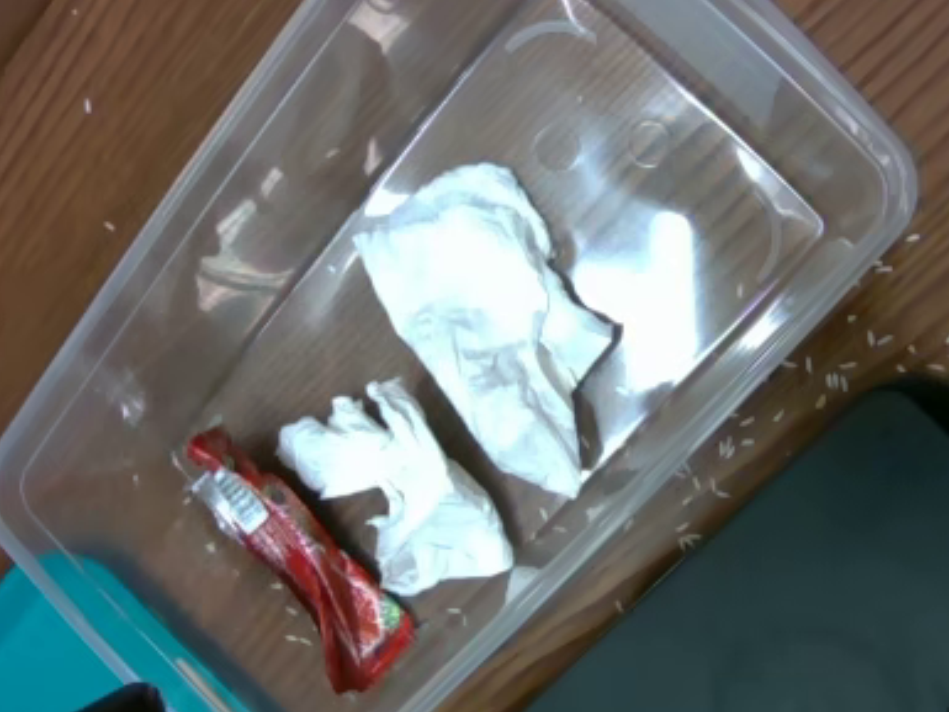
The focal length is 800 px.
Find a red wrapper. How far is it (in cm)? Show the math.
Location: (264, 516)
Endpoints: (213, 429), (384, 670)
Size in the image = √((384 - 213)² + (670 - 429)²) = 296 px
True size ≈ 13.6 cm
Depth = focal length · true size / size in the image = 800 · 13.6 / 296 = 36.8 cm
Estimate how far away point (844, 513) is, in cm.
32.8
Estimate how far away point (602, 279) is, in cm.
34.2
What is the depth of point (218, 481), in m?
0.375
